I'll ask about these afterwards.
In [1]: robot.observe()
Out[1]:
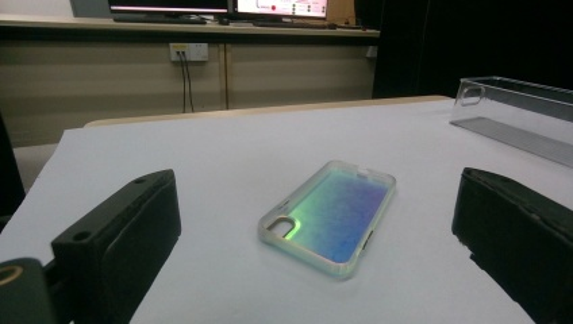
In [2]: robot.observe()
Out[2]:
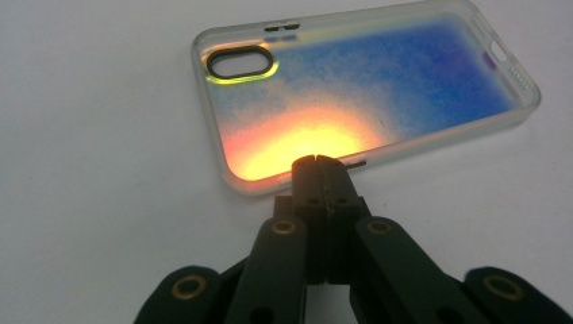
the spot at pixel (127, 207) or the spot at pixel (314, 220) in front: the spot at pixel (314, 220)
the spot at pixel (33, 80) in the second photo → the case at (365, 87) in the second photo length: 0.145 metres
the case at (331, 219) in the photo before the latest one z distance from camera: 0.247 metres
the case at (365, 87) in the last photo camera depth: 0.136 metres
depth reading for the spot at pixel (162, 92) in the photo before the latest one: 1.402 metres
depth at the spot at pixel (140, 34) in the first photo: 1.257 metres
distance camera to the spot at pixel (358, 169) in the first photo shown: 0.317 metres
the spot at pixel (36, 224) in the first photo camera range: 0.226 metres
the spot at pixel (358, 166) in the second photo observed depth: 0.123 metres
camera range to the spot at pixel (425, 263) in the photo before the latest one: 0.209 metres
